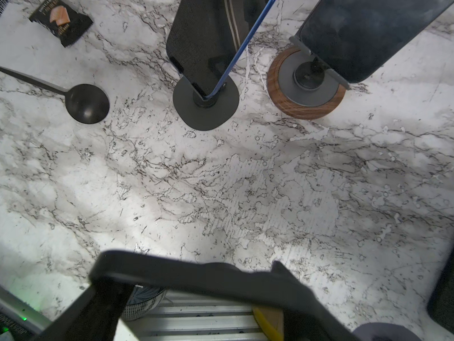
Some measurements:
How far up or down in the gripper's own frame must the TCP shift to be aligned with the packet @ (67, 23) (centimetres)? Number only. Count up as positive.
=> 13.7
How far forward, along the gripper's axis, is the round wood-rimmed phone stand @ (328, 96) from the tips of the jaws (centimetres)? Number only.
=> 18.1
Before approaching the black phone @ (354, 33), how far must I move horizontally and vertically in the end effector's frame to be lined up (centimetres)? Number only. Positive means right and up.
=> [12.8, 10.9]
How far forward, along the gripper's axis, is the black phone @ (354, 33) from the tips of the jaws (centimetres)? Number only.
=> 12.6
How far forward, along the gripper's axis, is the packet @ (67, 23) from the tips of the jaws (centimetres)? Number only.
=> 26.8
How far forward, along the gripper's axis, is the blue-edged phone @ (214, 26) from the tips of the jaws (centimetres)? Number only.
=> 12.6
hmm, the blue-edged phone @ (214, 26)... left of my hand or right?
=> right
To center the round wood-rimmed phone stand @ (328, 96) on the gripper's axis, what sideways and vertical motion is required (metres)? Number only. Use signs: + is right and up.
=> [0.155, 0.055]
